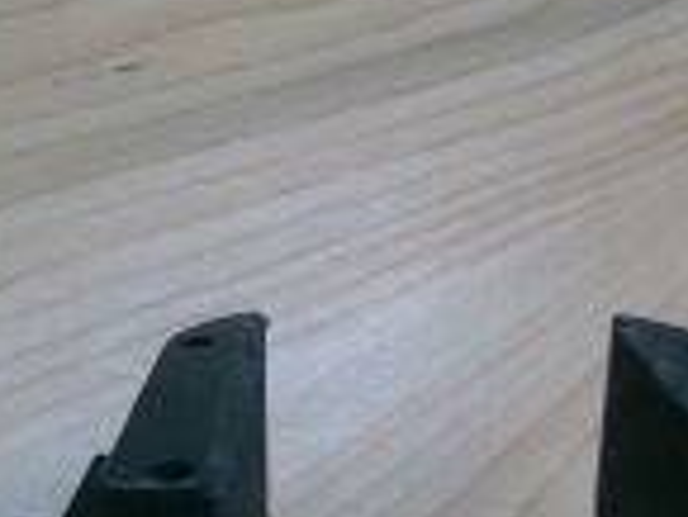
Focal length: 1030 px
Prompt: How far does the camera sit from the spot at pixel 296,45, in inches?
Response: 7.9 in

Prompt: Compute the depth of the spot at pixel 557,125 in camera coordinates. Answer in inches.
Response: 8.1 in

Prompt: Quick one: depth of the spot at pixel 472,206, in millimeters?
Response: 184 mm

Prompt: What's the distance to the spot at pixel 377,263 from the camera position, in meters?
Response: 0.170 m

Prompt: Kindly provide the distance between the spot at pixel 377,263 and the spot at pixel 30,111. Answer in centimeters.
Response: 6.2 cm

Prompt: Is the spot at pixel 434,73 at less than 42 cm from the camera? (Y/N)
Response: Y

